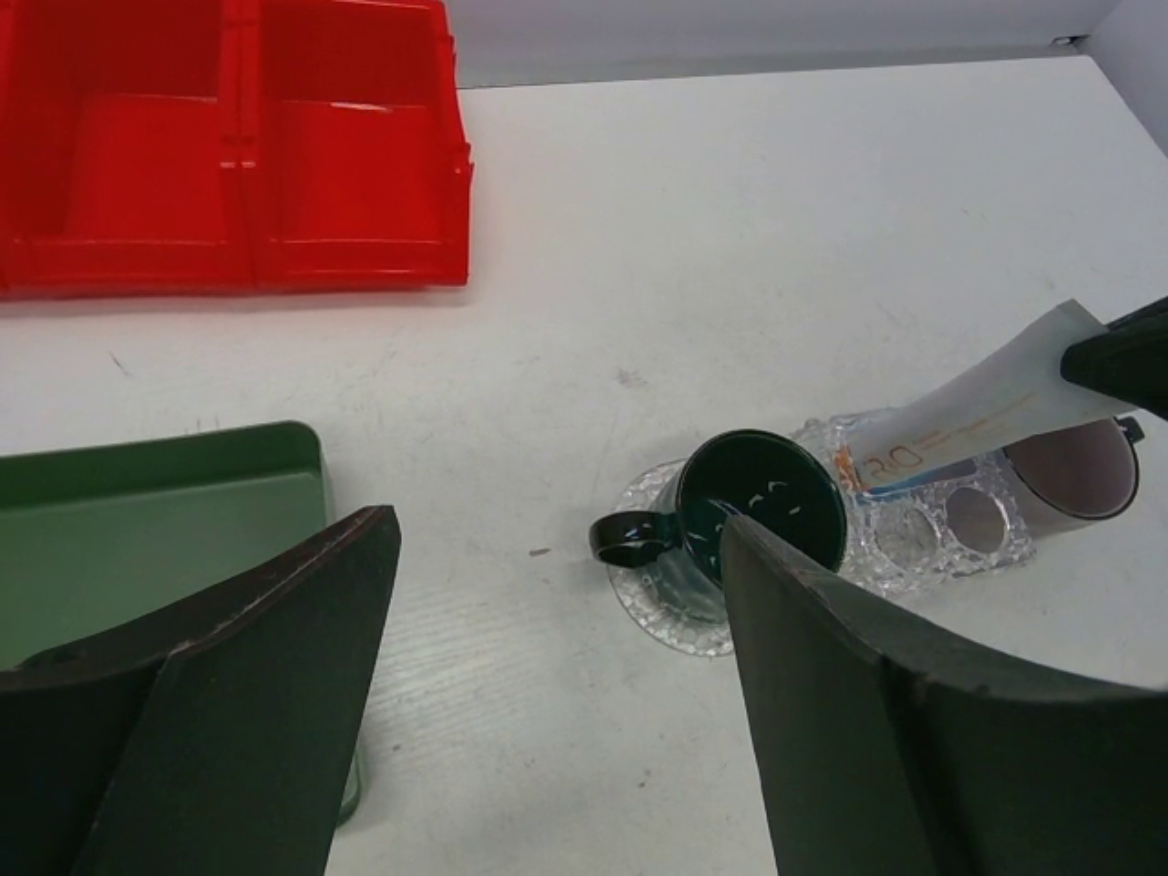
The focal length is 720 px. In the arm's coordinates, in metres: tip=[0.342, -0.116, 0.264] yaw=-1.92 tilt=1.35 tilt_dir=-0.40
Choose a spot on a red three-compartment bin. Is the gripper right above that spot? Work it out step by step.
Red three-compartment bin: at (252, 90)
Spot straight below the gripper: (469, 687)
Gap right in the image ≈ -0.150 m
Gap up in the image ≈ 0.293 m
Image right, in the arm's axes = (cos(yaw), sin(yaw)) = (cos(-1.92), sin(-1.92)) = (-0.342, -0.940)
Image up, in the arm's axes = (-sin(yaw), cos(yaw)) = (0.940, -0.342)
Move = gap right × image right + gap up × image up = -0.150 × (-0.342, -0.940) + 0.293 × (0.940, -0.342) = (0.327, 0.041) m
New position = tip + move = (0.342, -0.116) + (0.327, 0.041) = (0.669, -0.075) m
Distance to move = √(0.327² + 0.041²) = 0.330 m
Lined up (within 0.02 m)? 0.330 ≥ 0.02, so no
